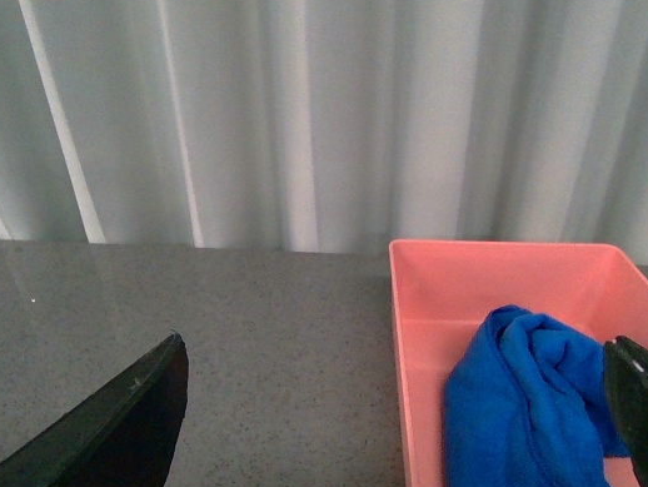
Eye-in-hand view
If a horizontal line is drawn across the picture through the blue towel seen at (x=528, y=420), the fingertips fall above it.
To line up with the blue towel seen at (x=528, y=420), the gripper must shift right.
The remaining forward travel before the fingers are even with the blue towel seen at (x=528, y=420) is 6.9 inches.
